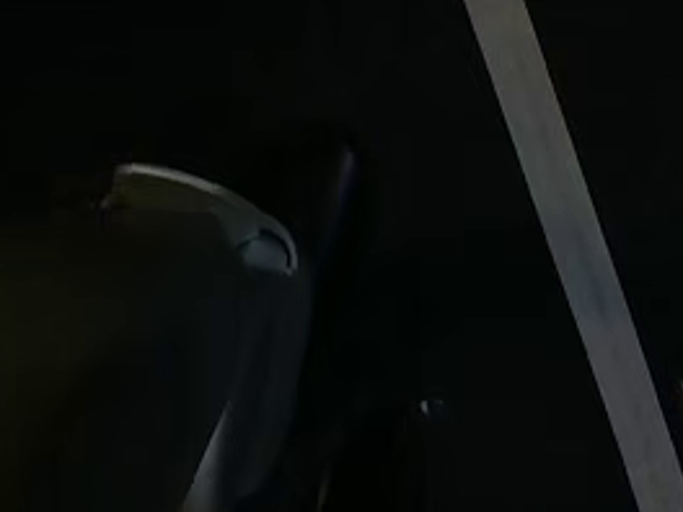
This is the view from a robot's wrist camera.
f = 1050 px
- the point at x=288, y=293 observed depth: 0.336 m
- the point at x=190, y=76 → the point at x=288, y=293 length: 0.297 m
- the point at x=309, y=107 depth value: 0.595 m
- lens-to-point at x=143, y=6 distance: 0.600 m
